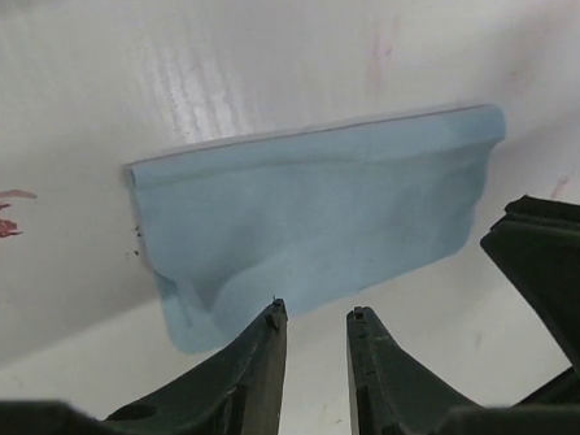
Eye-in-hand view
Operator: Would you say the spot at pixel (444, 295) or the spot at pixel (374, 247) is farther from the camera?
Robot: the spot at pixel (444, 295)
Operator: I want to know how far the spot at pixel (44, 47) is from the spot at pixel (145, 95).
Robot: 2.4 cm
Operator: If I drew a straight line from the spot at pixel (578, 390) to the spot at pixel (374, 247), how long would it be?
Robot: 26.0 cm
